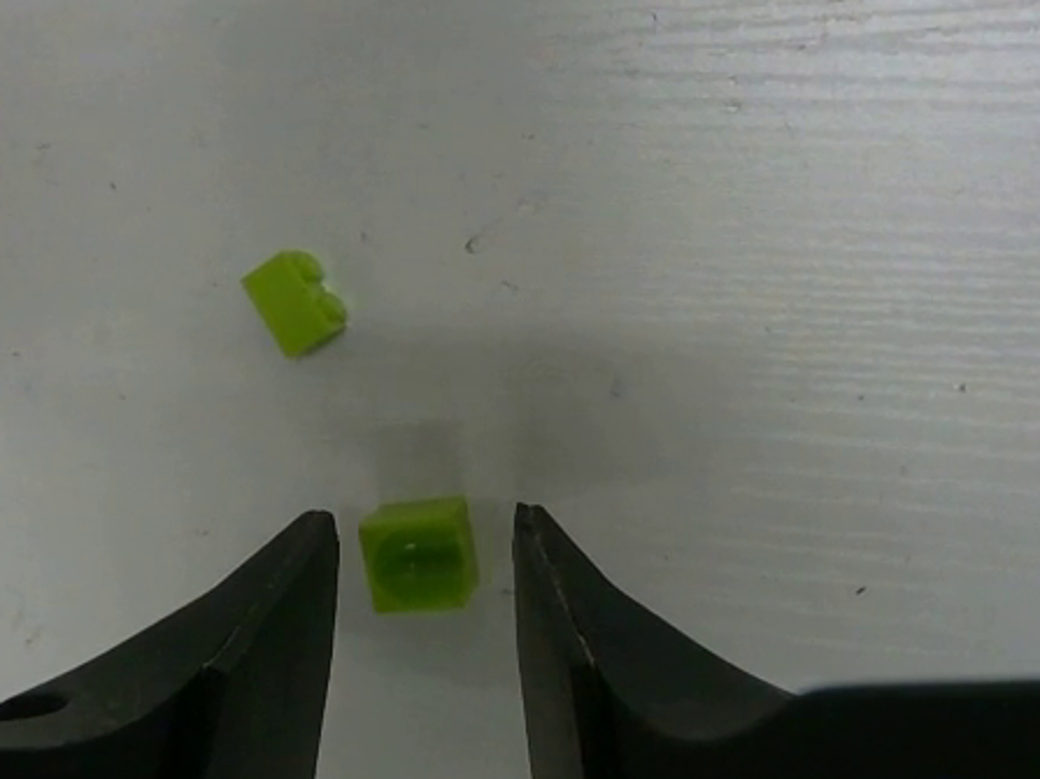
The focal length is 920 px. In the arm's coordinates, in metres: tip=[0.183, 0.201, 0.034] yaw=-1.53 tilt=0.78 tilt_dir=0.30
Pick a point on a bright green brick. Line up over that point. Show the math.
Bright green brick: pixel (298, 310)
Going straight down, the gripper lands at: (429, 522)
Gap right in the picture ≈ -0.023 m
Gap up in the picture ≈ 0.035 m
Picture right, in the arm's axes = (cos(yaw), sin(yaw)) = (cos(-1.53), sin(-1.53)) = (0.041, -0.999)
Picture up, in the arm's axes = (-sin(yaw), cos(yaw)) = (0.999, 0.041)
Move = gap right · picture right + gap up · picture up = -0.023 · (0.041, -0.999) + 0.035 · (0.999, 0.041) = (0.034, 0.024) m
Goal = tip + move = (0.183, 0.201) + (0.034, 0.024) = (0.217, 0.225) m
Length of the move = √(0.034² + 0.024²) = 0.042 m
Already lined up (within 0.02 m)? 0.042 ≥ 0.02, so no
